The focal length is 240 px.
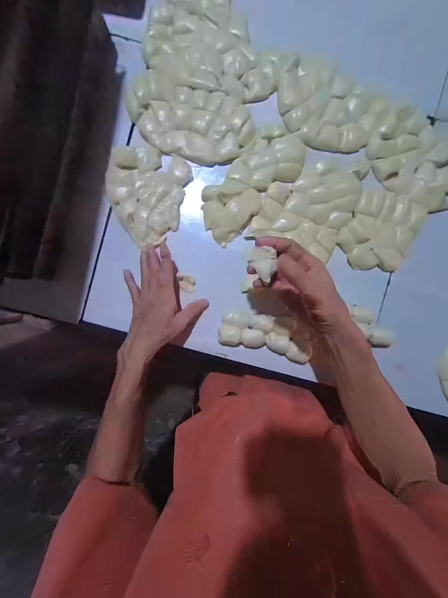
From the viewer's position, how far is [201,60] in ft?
1.30

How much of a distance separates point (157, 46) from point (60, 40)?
0.503ft

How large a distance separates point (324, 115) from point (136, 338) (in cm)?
47.4

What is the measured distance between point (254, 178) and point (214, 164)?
72mm

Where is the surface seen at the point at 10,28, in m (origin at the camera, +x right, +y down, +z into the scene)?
(-0.232, -0.294, 0.258)

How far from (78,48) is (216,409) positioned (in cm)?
58.2

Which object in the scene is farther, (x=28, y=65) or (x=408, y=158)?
(x=408, y=158)

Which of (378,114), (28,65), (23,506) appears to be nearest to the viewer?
(28,65)

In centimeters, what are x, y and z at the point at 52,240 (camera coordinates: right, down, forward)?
(-26.5, -9.0, 36.6)

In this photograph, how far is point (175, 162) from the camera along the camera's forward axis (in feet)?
1.32

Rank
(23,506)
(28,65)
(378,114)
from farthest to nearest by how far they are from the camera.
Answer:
1. (378,114)
2. (23,506)
3. (28,65)

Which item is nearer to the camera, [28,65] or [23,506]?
[28,65]

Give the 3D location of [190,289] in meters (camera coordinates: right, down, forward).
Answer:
(-0.058, -0.016, 0.407)

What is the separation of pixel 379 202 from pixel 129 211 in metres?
0.42

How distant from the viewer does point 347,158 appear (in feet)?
1.31

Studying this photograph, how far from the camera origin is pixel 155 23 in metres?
0.39

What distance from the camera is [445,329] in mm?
479

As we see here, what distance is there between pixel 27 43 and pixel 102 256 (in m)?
0.26

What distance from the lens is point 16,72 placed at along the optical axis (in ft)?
0.90

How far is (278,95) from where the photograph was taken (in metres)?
0.40

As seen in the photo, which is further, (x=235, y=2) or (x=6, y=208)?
(x=235, y=2)

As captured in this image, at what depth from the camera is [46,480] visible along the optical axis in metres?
0.36

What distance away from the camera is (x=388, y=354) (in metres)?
0.60
